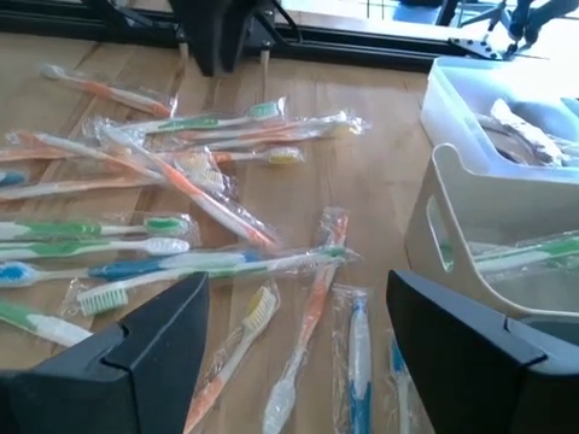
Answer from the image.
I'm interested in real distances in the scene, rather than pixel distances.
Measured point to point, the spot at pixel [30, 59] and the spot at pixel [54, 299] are 35.9 cm apart.
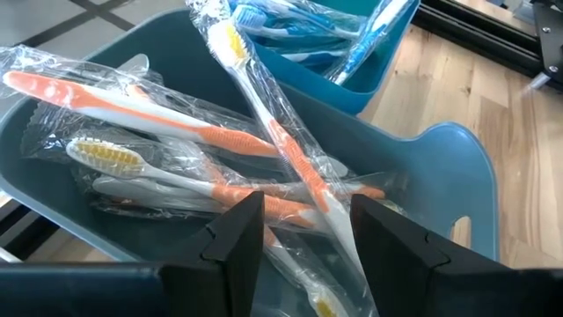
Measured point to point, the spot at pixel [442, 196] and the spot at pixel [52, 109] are 19.7 cm apart.
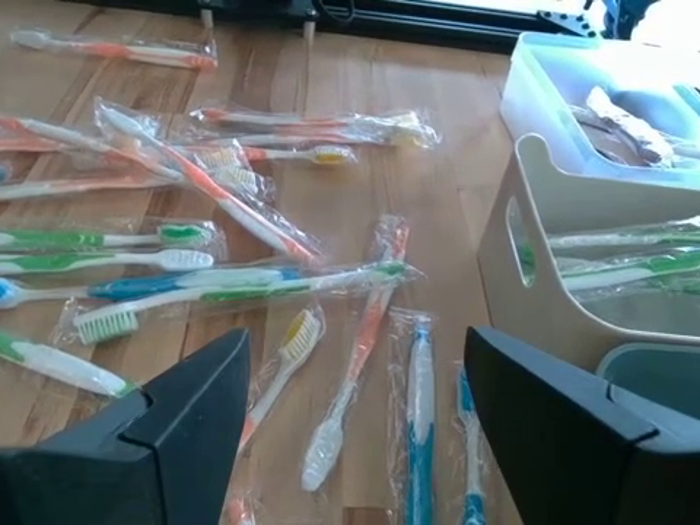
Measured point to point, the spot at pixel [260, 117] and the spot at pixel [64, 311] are 21.9 cm apart.
